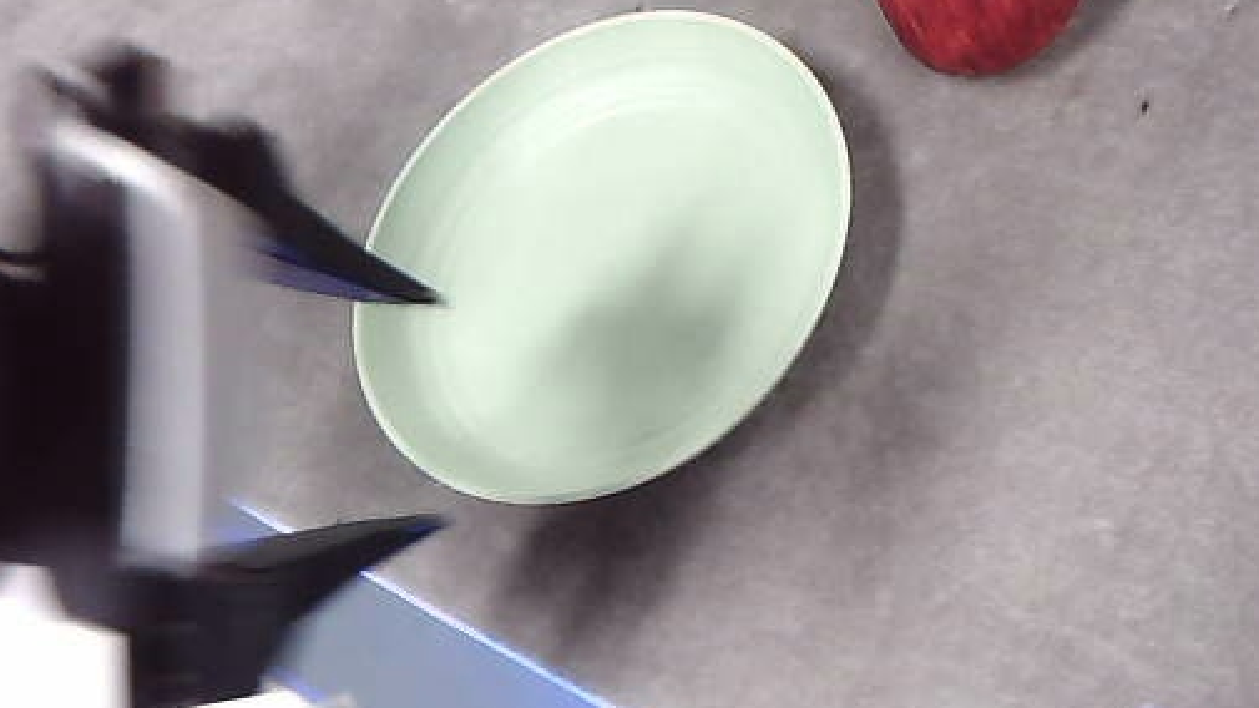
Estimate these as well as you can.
(1) To tow the apple further from the centre of the photo, which side of it should the rope be tied to, right or left?
Solution: right
(2) With x increasing rightward, is the step dx from the image centre to the apple positive?
Solution: yes
